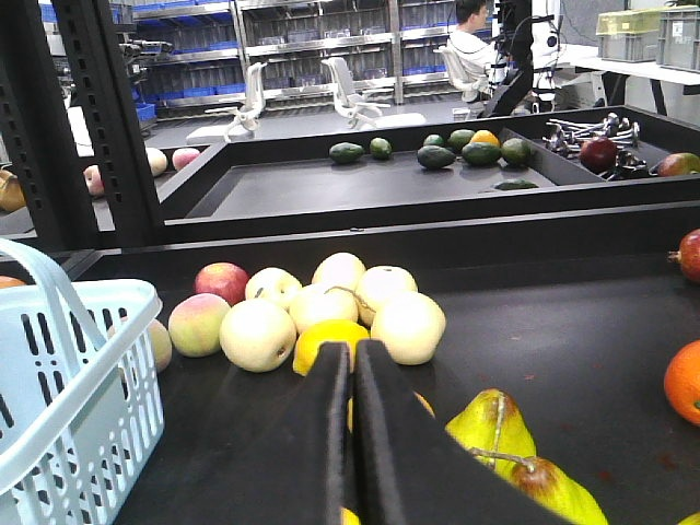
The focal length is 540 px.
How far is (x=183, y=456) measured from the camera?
516 mm

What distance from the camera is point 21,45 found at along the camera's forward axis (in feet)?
2.642

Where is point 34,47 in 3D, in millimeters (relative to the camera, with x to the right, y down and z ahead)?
(-468, -299, 818)

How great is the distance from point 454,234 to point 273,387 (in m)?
0.368

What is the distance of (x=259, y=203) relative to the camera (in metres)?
1.236

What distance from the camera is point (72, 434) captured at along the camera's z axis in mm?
373

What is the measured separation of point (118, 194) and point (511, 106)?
1957 mm

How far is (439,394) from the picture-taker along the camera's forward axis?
0.558m

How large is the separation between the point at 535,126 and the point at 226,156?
35.42 inches

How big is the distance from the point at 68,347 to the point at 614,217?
72.7 cm

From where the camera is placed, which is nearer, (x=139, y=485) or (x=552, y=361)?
(x=139, y=485)

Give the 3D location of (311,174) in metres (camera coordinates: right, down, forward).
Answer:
(-0.096, -0.194, 1.450)

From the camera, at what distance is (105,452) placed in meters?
0.422

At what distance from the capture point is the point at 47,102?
33.37 inches

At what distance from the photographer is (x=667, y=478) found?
43.3cm

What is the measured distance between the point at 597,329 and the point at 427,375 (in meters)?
0.219

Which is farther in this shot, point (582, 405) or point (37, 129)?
point (37, 129)

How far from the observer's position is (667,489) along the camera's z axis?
1.389ft

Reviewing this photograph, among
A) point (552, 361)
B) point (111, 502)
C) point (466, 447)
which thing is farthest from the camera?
point (552, 361)

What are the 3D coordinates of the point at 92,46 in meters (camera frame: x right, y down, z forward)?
(-0.354, -0.280, 0.761)

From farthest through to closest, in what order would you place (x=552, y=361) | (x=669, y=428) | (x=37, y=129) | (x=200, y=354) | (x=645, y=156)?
(x=645, y=156)
(x=37, y=129)
(x=200, y=354)
(x=552, y=361)
(x=669, y=428)

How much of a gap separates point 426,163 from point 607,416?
93.7 centimetres

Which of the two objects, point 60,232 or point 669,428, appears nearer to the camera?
point 669,428
